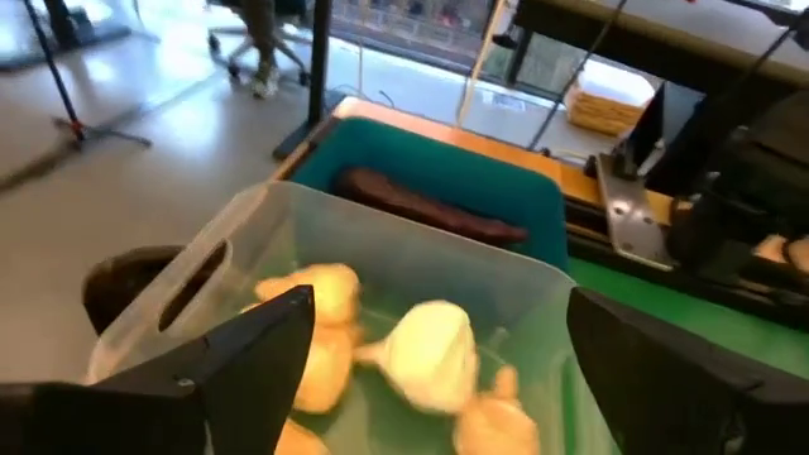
> The dark eggplant seen at (430, 207): how far in front of the fingers, along the direction the hand points?
21.2 centimetres.
> How far should the end effector advance along its axis to be level with the blue bin seen at (435, 159)?
23.2 centimetres.
> Is the arm lined up on the dark eggplant seen at (430, 207), give or take 5 centimetres? True or false?
True.
